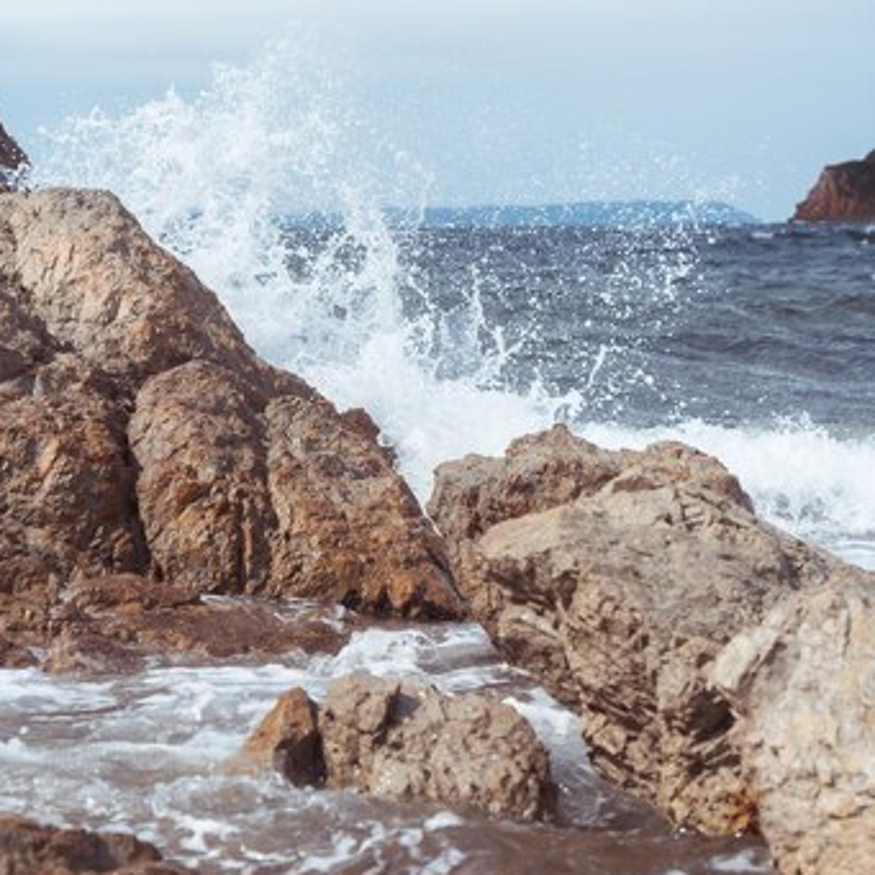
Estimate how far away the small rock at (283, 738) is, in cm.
530.5
